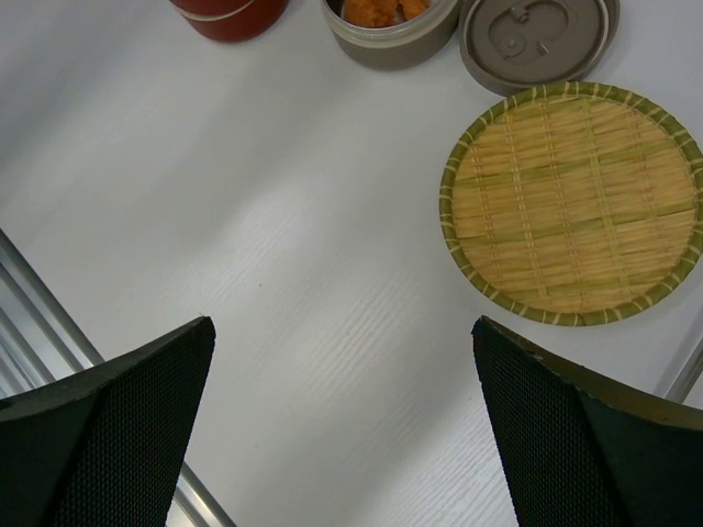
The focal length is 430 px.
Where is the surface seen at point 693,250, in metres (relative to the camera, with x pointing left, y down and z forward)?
(-0.225, -0.011, 0.280)

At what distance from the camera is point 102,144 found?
437mm

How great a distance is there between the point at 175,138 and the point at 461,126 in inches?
10.63

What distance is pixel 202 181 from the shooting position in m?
0.402

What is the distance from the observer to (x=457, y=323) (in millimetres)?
329

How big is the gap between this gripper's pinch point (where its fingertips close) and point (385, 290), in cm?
19.9

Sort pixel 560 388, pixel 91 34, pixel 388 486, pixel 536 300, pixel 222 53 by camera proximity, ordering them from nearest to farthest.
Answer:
pixel 560 388, pixel 536 300, pixel 388 486, pixel 222 53, pixel 91 34

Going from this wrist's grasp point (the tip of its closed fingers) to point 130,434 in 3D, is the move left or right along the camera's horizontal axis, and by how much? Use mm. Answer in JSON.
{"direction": "left", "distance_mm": 45}

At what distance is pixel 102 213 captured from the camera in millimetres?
425

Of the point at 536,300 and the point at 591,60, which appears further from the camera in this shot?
the point at 591,60

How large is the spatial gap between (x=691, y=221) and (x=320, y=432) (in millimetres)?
306

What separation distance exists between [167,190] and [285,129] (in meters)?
0.129

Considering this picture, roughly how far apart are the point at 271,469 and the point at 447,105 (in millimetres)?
331

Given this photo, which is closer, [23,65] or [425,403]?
[425,403]

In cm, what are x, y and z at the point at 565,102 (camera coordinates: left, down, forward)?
(-15.9, -12.2, 31.6)

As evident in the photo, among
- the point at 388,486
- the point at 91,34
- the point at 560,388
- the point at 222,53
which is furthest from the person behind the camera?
the point at 91,34

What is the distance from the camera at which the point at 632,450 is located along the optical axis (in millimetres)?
68

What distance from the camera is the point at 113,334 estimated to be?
0.402 m

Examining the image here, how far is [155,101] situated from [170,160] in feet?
0.226

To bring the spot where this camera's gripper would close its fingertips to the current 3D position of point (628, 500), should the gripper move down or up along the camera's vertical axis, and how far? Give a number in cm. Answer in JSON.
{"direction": "down", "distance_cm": 1.8}

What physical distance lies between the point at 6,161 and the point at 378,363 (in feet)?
1.514

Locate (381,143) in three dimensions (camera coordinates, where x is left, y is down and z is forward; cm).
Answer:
(-2.6, -10.5, 36.5)

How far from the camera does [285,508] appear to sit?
34.0 centimetres

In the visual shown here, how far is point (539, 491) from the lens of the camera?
0.100 metres

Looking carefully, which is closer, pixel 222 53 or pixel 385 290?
pixel 385 290

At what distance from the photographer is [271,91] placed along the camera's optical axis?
1.305 ft

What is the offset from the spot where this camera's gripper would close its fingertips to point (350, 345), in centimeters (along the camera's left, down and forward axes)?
(-0.3, 4.3, 19.7)
